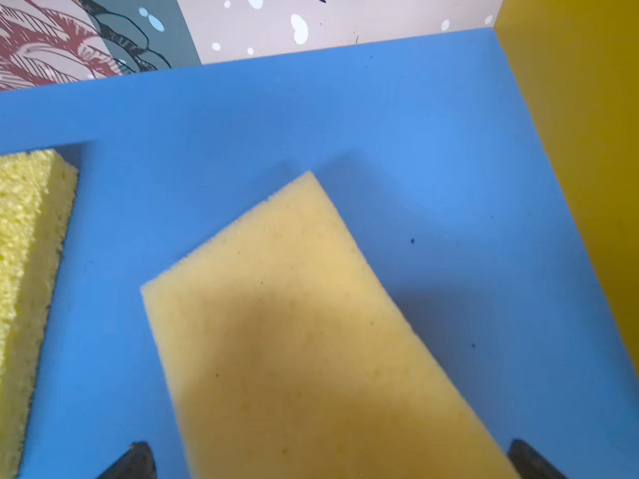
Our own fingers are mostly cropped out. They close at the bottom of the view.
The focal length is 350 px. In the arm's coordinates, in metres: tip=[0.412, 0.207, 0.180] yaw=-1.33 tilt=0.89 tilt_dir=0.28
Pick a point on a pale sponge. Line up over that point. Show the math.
Pale sponge: at (319, 355)
Going straight down, the gripper lands at: (326, 458)
Gap right in the picture ≈ -0.001 m
Gap up in the picture ≈ 0.025 m
Picture right, in the arm's axes = (cos(yaw), sin(yaw)) = (cos(-1.33), sin(-1.33)) = (0.238, -0.971)
Picture up, in the arm's axes = (-sin(yaw), cos(yaw)) = (0.971, 0.238)
Move = gap right × picture right + gap up × picture up = -0.001 × (0.238, -0.971) + 0.025 × (0.971, 0.238) = (0.024, 0.007) m
Target = tip + move = (0.412, 0.207) + (0.024, 0.007) = (0.436, 0.214) m
Length of the move = √(0.024² + 0.007²) = 0.025 m
Lined up before moving (within 0.02 m)? 0.025 ≥ 0.02, so no
